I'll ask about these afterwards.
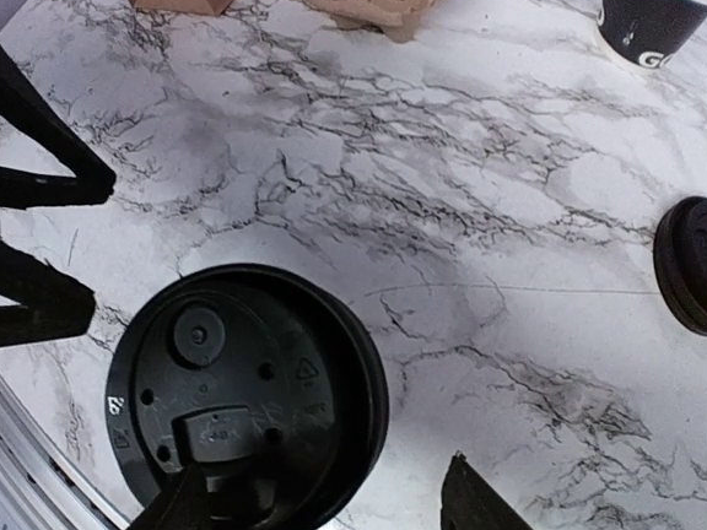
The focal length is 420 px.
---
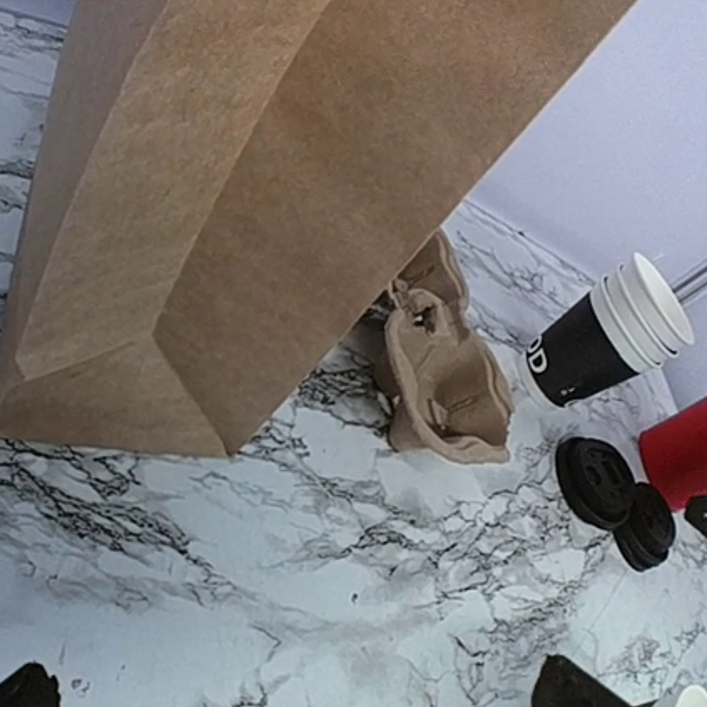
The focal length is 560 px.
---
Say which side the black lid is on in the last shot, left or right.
Right
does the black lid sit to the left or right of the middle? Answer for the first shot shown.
Left
